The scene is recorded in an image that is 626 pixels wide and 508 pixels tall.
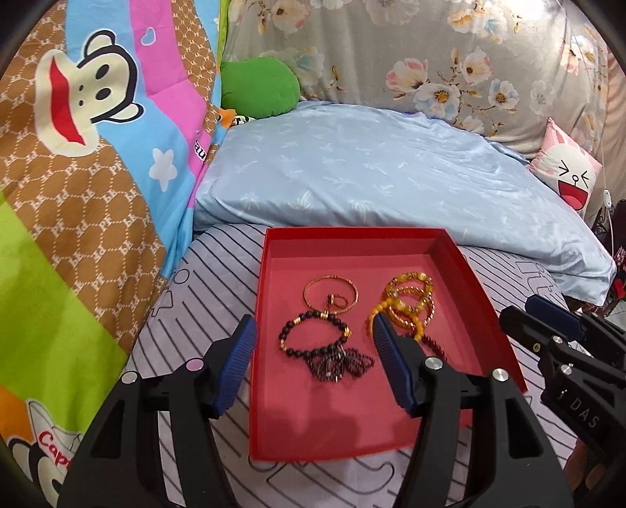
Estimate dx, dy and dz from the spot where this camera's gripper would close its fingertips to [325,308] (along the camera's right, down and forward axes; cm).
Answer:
(1.4, 2.5, 12.7)

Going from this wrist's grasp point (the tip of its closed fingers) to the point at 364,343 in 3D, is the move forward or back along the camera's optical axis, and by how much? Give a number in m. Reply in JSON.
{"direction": "forward", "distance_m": 0.098}

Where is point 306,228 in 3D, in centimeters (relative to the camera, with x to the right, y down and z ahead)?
(-0.7, -3.0, 28.4)

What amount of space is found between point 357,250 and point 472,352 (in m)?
0.19

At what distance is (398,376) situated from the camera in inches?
3.03

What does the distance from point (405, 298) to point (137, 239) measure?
323mm

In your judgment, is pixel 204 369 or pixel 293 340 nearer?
pixel 204 369

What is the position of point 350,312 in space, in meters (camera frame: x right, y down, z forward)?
(0.041, 0.063, 0.256)

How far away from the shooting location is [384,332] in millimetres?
100

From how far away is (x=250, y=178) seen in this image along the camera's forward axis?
390mm

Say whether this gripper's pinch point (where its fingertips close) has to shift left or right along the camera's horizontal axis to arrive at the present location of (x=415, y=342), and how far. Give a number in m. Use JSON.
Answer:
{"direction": "right", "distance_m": 0.043}

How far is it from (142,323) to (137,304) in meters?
0.03

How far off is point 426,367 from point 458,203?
0.41m

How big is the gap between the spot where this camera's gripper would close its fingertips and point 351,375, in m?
0.11

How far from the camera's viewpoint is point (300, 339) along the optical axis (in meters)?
0.23

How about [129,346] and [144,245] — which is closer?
[129,346]

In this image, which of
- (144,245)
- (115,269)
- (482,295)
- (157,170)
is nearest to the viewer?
(115,269)

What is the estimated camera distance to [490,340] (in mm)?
193

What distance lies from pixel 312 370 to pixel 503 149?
1.23 metres

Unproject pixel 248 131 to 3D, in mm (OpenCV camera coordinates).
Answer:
(-183, -349, 606)

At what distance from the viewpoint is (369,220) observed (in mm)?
345

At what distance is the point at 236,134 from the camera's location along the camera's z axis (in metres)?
0.58

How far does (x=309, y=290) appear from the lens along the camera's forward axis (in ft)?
0.90

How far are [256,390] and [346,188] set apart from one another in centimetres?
31.9

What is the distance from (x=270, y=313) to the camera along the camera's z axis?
0.25 meters

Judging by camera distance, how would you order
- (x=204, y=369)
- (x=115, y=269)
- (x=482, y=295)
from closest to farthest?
(x=204, y=369) → (x=115, y=269) → (x=482, y=295)
